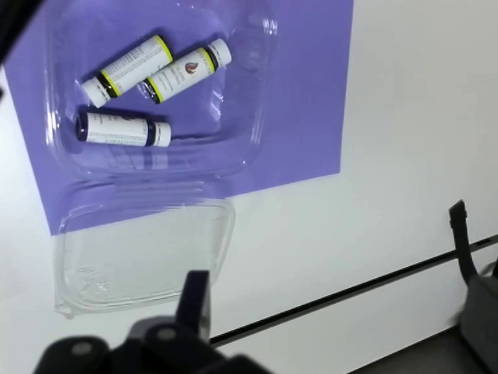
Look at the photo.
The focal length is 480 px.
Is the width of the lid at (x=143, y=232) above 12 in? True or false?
false

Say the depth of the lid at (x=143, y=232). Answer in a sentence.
In this image, the depth of the lid at (x=143, y=232) is roughly 19.1 in.

